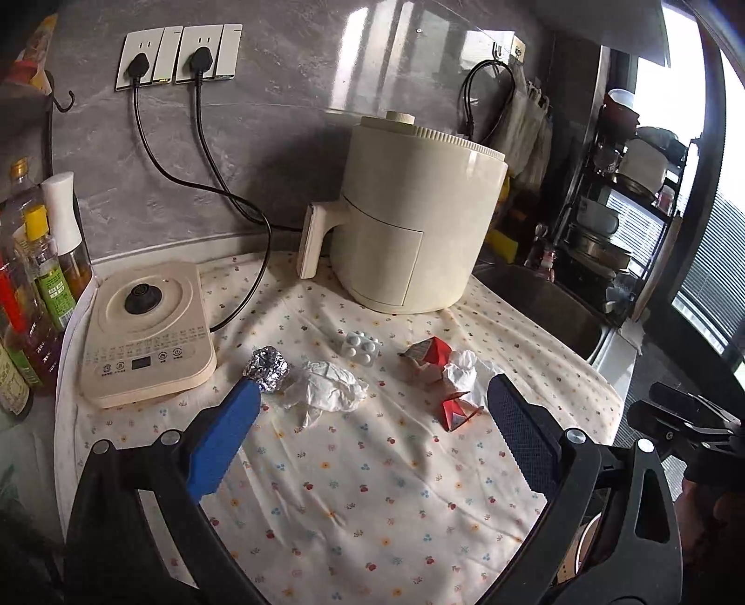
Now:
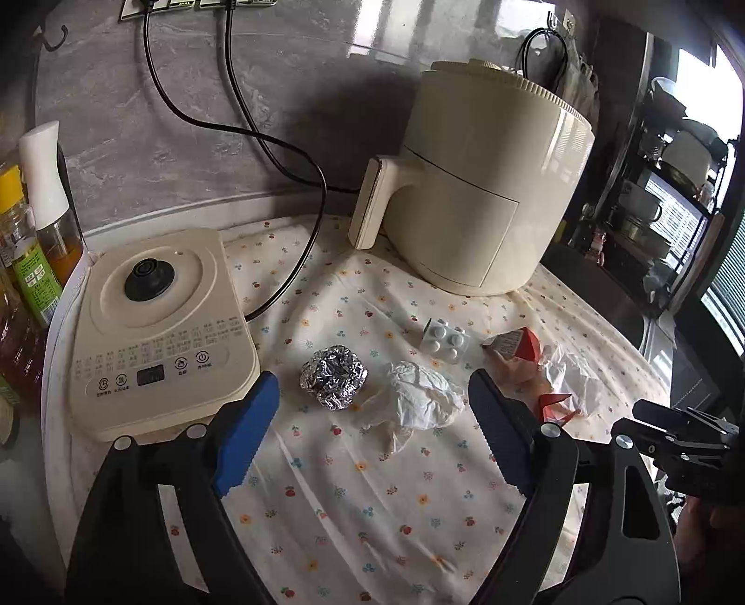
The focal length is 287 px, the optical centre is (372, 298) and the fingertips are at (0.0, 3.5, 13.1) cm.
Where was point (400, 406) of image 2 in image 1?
[309, 391]
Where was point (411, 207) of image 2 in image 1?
[344, 243]
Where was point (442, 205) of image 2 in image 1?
[363, 240]
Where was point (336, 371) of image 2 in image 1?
[265, 363]
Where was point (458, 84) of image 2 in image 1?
[373, 139]
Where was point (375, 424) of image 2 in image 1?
[293, 404]
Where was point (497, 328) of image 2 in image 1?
[417, 339]
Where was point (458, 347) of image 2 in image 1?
[370, 353]
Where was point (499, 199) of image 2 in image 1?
[409, 232]
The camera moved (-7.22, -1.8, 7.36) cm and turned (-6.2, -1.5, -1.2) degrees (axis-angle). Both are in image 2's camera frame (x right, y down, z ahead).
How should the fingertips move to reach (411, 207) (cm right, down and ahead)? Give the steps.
In image 1: (344, 243)
Lens distortion: small
Without the rotation = (344, 243) rotated by (6.2, 1.5, 1.2) degrees = (352, 210)
Disparity in x = 352 − 411 = -59 px
Pixels from centre = 352 − 372 = -20 px
Depth = (focal length × move right − pixels from centre × move ahead) / disparity = (287 × (-7.22) − (-20) × 7.36) / (-59) = (-2072.14 − (-147.2)) / (-59) = -1924.94 / (-59) = 32.6 cm
Right of the camera ≈ 4.6 cm
Down from the camera ≈ -10.7 cm
From the fingertips = (right, down, depth) − fingertips = (4.6, -10.7, 32.6) − (0.0, 3.5, 13.1) = (4.6, -14.2, 19.5) cm
Between the fingers? no
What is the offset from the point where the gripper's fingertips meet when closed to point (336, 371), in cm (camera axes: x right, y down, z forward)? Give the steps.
In image 1: (265, 363)
Lens distortion: too large to triangulate
Estimated depth ≈ 18.9 cm
Right of the camera ≈ -2.4 cm
Down from the camera ≈ 5.0 cm
From the fingertips = (right, down, depth) − fingertips = (-2.4, 5.0, 18.9) − (0.0, 3.5, 13.1) = (-2.4, 1.5, 5.8) cm
Between the fingers? no
